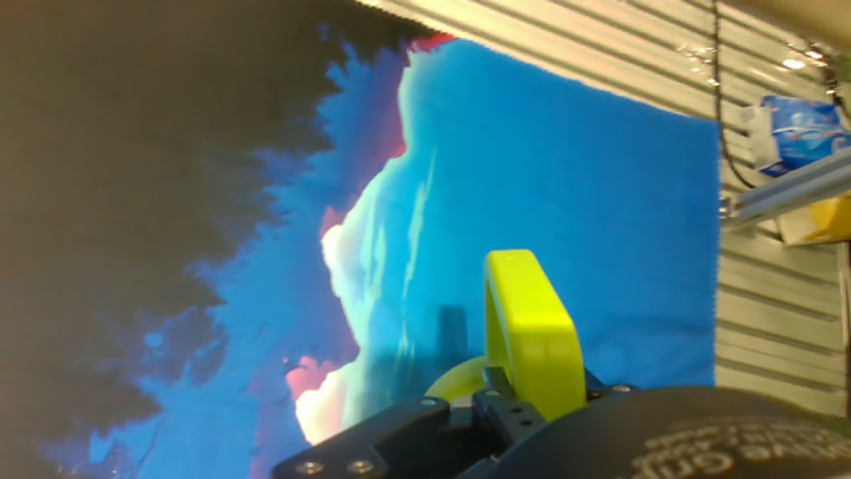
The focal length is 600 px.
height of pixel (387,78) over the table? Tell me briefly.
Its height is 0.0in.
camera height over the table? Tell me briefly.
It's 21.6in up.
